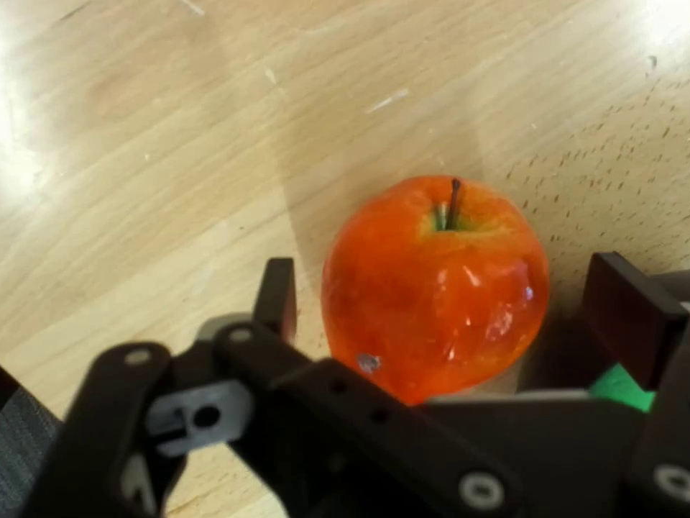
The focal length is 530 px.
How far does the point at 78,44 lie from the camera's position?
18.8 centimetres

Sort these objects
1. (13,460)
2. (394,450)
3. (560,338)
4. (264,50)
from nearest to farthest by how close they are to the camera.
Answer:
(394,450)
(264,50)
(560,338)
(13,460)

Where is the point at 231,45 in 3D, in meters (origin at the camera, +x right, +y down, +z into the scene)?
(-0.040, -0.076, 0.189)

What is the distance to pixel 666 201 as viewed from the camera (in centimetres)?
21.5

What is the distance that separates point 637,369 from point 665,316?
0.019 meters

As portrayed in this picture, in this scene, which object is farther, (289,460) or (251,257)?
(251,257)

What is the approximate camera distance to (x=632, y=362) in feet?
0.426

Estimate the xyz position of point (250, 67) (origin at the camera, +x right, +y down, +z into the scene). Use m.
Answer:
(-0.034, -0.069, 0.191)

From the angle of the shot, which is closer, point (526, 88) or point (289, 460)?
point (289, 460)

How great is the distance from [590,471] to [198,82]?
17.4cm

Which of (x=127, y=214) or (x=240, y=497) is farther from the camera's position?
(x=240, y=497)

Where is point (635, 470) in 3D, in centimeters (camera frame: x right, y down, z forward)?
(3.8, 2.8, 6.8)

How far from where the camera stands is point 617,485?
7.1 centimetres

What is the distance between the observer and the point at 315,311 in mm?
219

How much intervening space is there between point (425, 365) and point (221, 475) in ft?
0.454

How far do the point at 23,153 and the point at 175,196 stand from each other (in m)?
0.055

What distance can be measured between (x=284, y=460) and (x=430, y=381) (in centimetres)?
6.1

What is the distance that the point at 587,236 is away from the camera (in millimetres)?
217

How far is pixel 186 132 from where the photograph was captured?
19.7cm

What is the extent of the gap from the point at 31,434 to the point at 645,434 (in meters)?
1.198

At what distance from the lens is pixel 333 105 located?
197mm

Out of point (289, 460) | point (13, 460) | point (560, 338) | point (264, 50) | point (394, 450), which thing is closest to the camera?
point (394, 450)

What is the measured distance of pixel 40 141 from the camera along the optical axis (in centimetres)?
19.6
